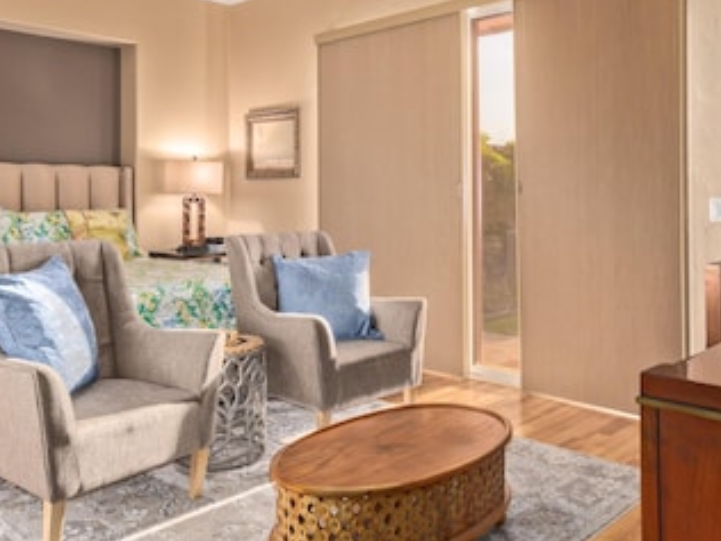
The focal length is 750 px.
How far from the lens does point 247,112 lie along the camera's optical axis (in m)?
6.02

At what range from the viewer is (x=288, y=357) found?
345cm

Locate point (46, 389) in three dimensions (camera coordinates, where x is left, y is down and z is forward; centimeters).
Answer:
(95, 35, 223)

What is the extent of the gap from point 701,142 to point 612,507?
186cm

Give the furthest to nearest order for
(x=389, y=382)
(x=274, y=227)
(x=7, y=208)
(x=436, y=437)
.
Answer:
(x=274, y=227), (x=7, y=208), (x=389, y=382), (x=436, y=437)

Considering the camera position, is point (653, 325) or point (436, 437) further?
point (653, 325)

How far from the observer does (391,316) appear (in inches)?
151

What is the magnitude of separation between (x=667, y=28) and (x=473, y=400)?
2225 mm

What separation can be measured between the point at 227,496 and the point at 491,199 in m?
3.23

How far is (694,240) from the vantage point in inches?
150

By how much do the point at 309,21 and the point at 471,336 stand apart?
2622mm

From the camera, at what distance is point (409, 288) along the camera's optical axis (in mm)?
5090

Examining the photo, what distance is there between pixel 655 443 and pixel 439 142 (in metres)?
4.03

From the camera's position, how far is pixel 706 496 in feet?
2.99

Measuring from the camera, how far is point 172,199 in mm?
6006

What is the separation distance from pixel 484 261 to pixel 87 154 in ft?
10.3

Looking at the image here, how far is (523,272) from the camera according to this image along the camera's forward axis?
4.48 meters

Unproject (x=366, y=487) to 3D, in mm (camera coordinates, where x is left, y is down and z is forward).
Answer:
(-10, 593, 2152)

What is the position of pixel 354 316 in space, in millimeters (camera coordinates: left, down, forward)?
(35, 214, 3734)

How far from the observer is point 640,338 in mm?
4056

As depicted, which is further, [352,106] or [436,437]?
[352,106]

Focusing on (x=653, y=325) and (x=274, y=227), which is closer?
(x=653, y=325)

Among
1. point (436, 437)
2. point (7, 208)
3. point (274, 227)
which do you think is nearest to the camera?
point (436, 437)
